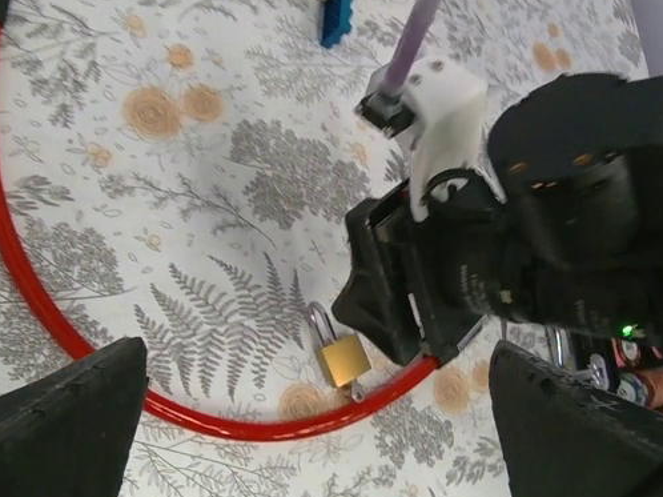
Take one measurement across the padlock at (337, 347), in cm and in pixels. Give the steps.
Physical size: about 8.0 cm
Opposite edges: (319, 304), (360, 399)
Size in pixels = sqrt((360 - 319)^2 + (399 - 304)^2) = 103 px
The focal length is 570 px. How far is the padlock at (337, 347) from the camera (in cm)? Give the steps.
Depth = focal length * physical size / size in pixels = 570 * 8.0 / 103 = 44.3 cm
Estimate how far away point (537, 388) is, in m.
0.113
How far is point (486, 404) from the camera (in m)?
0.512
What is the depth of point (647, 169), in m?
0.187
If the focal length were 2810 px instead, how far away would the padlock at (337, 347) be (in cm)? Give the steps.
Depth = focal length * physical size / size in pixels = 2810 * 8.0 / 103 = 218.3 cm
